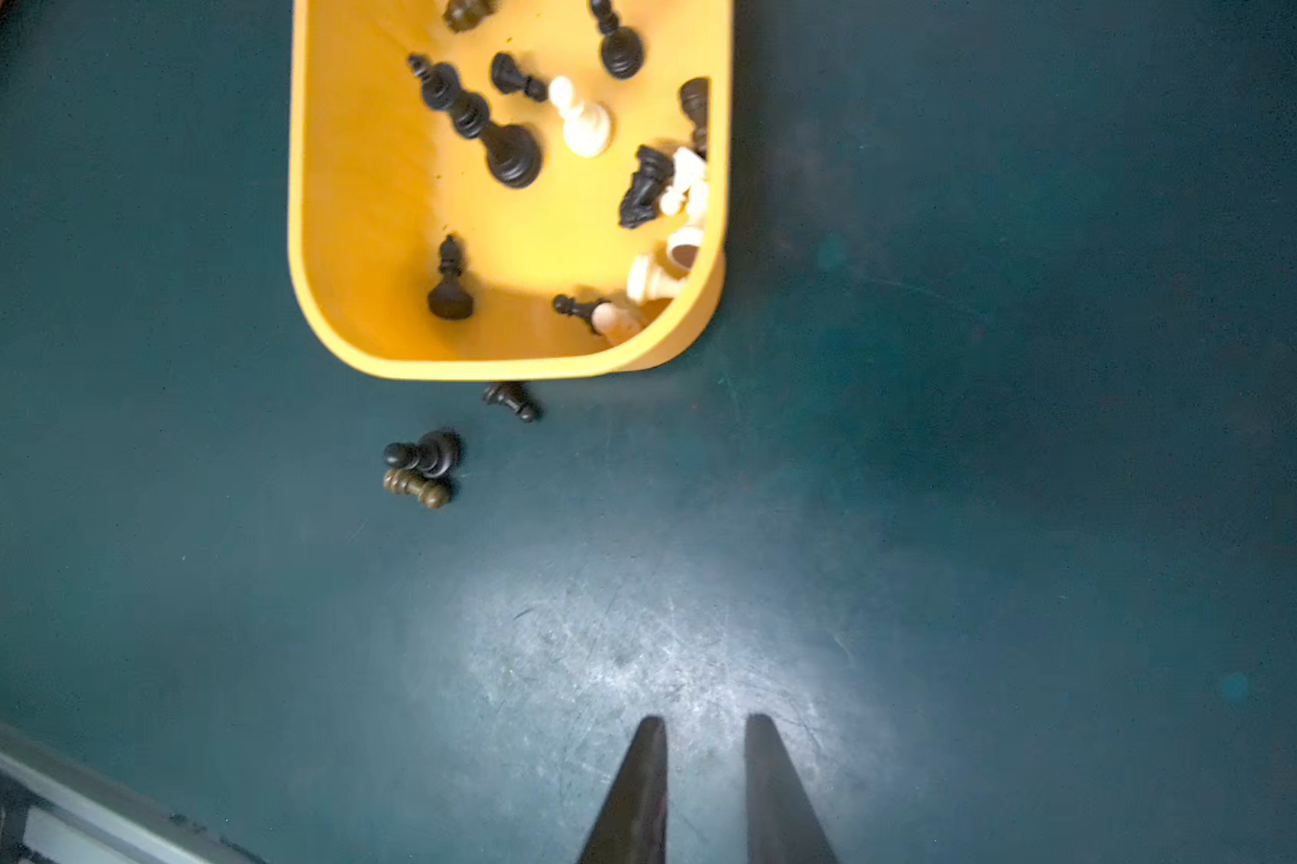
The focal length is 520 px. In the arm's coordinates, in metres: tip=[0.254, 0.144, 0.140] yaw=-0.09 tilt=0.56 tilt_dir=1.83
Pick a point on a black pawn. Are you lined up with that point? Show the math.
Black pawn: at (423, 455)
Going straight down, the gripper lands at: (754, 602)
Offset right in the picture ≈ -0.154 m
Offset up in the picture ≈ 0.059 m
Picture right, in the arm's axes = (cos(yaw), sin(yaw)) = (cos(-0.09), sin(-0.09)) = (0.996, -0.090)
Picture up, in the arm's axes = (-sin(yaw), cos(yaw)) = (0.090, 0.996)
Move = offset right · picture right + offset up · picture up = -0.154 · (0.996, -0.090) + 0.059 · (0.090, 0.996) = (-0.148, 0.073) m
Goal = tip + move = (0.254, 0.144) + (-0.148, 0.073) = (0.106, 0.217) m
Distance to move = √((-0.148)² + 0.073²) = 0.165 m
Lined up (within 0.02 m)? 0.165 ≥ 0.02, so no
